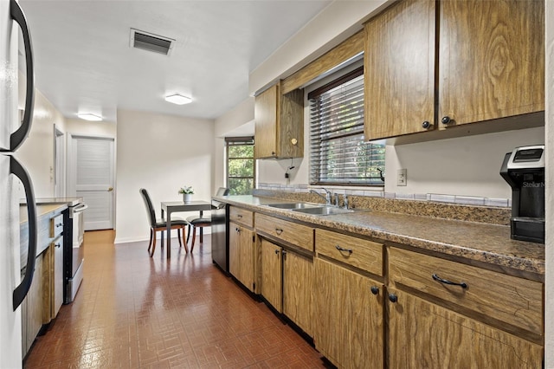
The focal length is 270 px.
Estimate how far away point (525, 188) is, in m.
1.017
